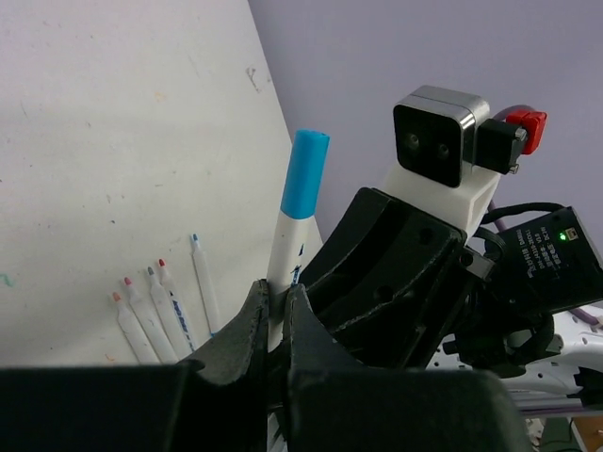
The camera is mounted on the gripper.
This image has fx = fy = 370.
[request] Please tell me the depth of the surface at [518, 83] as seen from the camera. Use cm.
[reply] It's about 62.1 centimeters away.
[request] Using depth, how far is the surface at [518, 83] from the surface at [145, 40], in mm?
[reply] I'd say 584 millimeters.
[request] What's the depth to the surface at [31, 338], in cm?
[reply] 23.3 centimeters, roughly.
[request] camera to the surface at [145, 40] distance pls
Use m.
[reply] 0.405 meters.
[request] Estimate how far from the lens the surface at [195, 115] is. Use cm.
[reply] The surface at [195, 115] sits about 45.6 centimeters away.
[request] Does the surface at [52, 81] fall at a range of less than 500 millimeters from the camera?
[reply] Yes.
